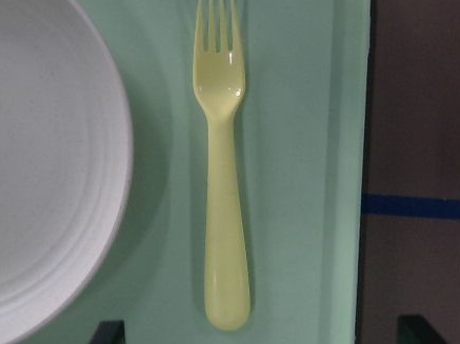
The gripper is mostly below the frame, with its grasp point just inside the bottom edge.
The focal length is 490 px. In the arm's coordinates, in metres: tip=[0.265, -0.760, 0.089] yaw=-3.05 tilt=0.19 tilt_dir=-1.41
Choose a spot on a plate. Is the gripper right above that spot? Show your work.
Plate: at (34, 158)
Where the gripper would land: (251, 290)
Error right in the picture ≈ -0.105 m
Error up in the picture ≈ 0.066 m
Picture right, in the arm's axes = (cos(yaw), sin(yaw)) = (cos(-3.05), sin(-3.05)) = (-0.996, -0.091)
Picture up, in the arm's axes = (-sin(yaw), cos(yaw)) = (0.091, -0.996)
Move = error right × picture right + error up × picture up = -0.105 × (-0.996, -0.091) + 0.066 × (0.091, -0.996) = (0.111, -0.056) m
Target = tip + move = (0.265, -0.760) + (0.111, -0.056) = (0.376, -0.816) m
Length of the move = √(0.111² + (-0.056)²) = 0.124 m
Lined up (within 0.02 m)? 0.124 ≥ 0.02, so no
